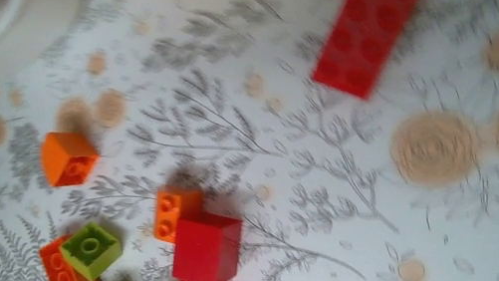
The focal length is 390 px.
Q: Suppose the green brick at (91, 250) and a cup placed at the exact middle of the image trade positions. Which way does the green brick at (91, 250) travel, left or right?
A: Right
Q: If the green brick at (91, 250) were pushed to the left in the image, would it end up nearer the photo's centre?
A: No
